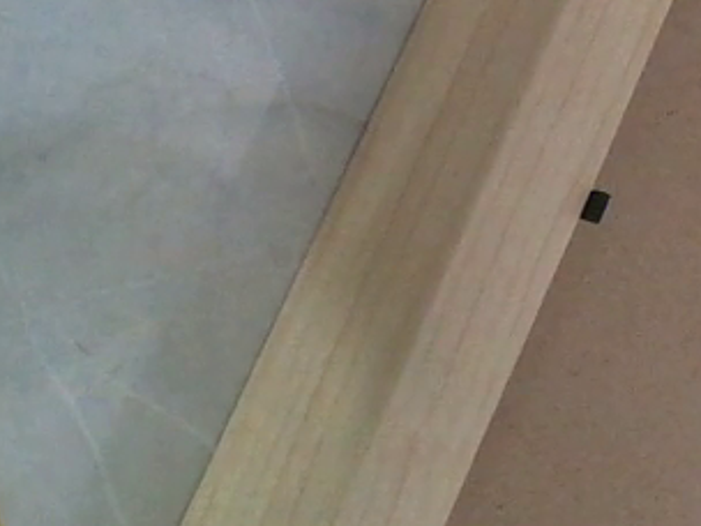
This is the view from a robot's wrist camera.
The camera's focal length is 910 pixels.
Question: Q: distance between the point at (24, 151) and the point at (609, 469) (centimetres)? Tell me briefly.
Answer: The straight-line distance between the point at (24, 151) and the point at (609, 469) is 13.6 centimetres.

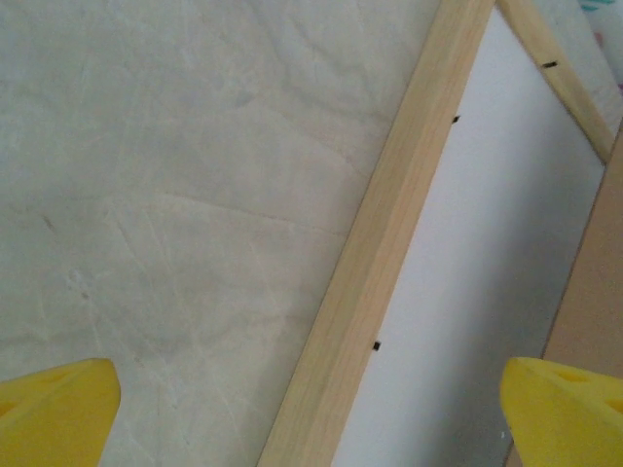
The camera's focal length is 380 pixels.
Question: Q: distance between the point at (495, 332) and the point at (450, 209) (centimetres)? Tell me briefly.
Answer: The straight-line distance between the point at (495, 332) and the point at (450, 209) is 10.0 centimetres.

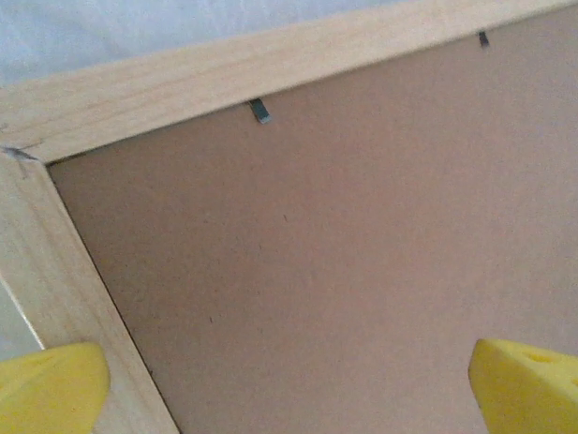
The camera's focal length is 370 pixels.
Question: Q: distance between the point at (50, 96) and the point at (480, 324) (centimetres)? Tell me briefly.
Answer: The straight-line distance between the point at (50, 96) and the point at (480, 324) is 22.1 centimetres.

